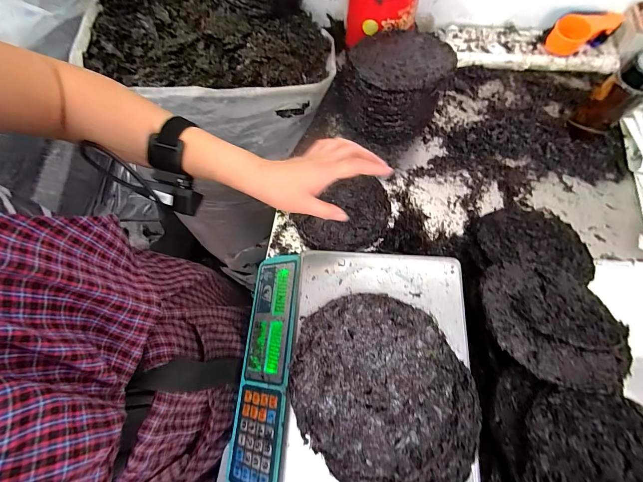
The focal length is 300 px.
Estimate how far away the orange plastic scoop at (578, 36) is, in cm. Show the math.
Edges: (548, 53), (622, 13)
True size ≈ 19.9 cm
Size in the image = √((622 − 548)² + (53 − 13)²) = 84 px
Distance = focal length × true size ÷ size in the image = 300 × 19.9 ÷ 84 = 71.1 cm
